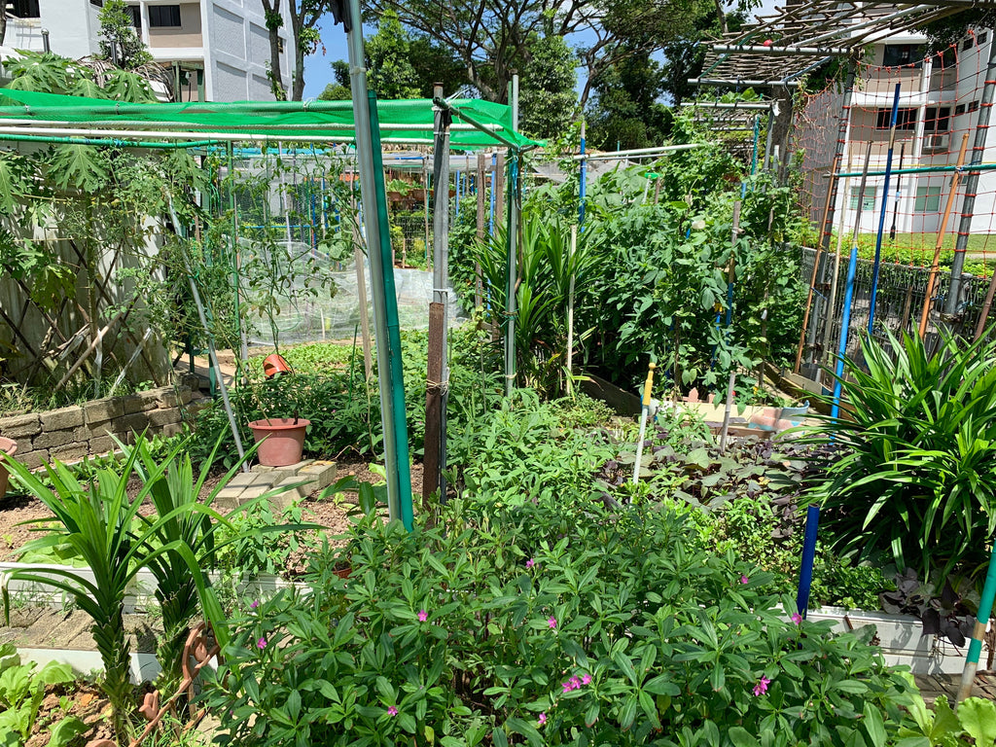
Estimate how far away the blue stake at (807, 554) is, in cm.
203.3
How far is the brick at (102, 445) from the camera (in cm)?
491.0
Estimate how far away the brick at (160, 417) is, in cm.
525.0
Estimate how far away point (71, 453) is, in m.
4.762
